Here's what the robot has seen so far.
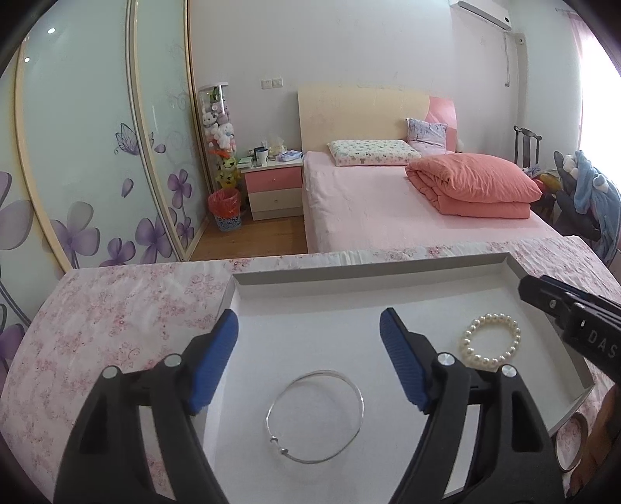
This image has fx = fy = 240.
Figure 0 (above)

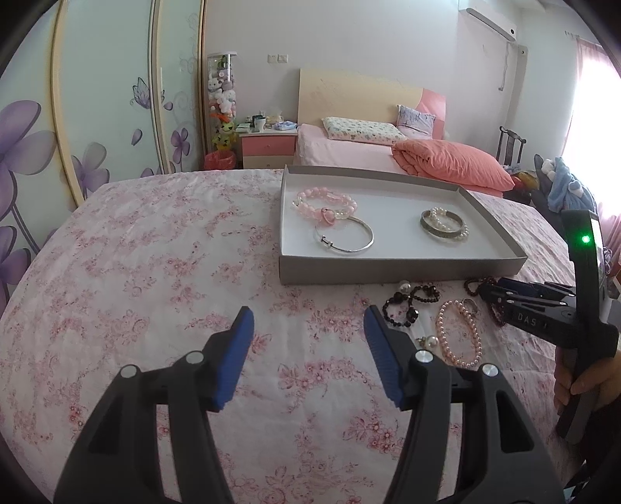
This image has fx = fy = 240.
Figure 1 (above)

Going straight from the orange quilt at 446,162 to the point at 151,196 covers 125.2 cm.
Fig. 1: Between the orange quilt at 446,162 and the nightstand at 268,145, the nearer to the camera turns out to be the orange quilt.
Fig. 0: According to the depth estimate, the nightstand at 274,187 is 174.5 cm from the camera.
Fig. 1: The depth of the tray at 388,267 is 20.4 cm.
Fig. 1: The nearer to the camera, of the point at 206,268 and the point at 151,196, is the point at 206,268.
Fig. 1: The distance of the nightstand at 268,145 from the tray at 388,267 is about 181.7 cm.
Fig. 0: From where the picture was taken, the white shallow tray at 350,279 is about 22.7 cm away.
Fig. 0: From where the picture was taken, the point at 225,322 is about 9.9 cm away.
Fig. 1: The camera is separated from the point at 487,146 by 212.9 cm.
